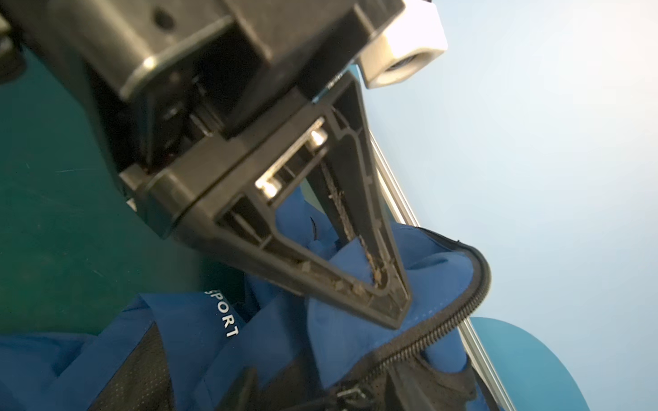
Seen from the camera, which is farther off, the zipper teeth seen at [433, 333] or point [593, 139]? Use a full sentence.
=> Seen from the camera, of the zipper teeth seen at [433, 333] and point [593, 139] the further one is point [593, 139].
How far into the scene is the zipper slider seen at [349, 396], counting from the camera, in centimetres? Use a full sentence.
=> The z-distance from the camera to the zipper slider seen at [349, 396] is 10.7 cm.
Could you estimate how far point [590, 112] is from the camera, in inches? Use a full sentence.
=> Point [590, 112] has a depth from the camera of 18.2 in.
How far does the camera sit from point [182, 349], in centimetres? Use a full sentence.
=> Looking through the camera, point [182, 349] is about 21.2 cm away.
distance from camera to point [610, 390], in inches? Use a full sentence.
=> Along the camera's viewing axis, point [610, 390] is 19.7 in out.
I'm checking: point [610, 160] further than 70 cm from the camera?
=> nope
